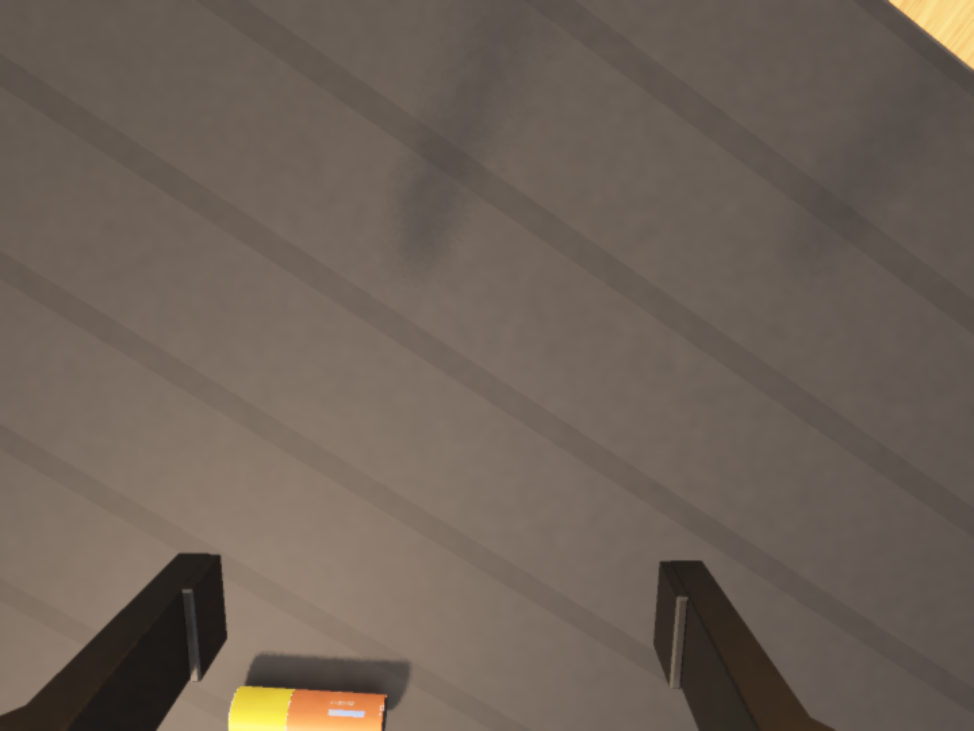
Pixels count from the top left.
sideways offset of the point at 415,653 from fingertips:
14 millimeters left
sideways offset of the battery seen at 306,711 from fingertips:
49 millimeters left
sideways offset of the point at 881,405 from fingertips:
132 millimeters right
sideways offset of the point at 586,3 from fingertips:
37 millimeters right
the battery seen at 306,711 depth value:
219 millimeters
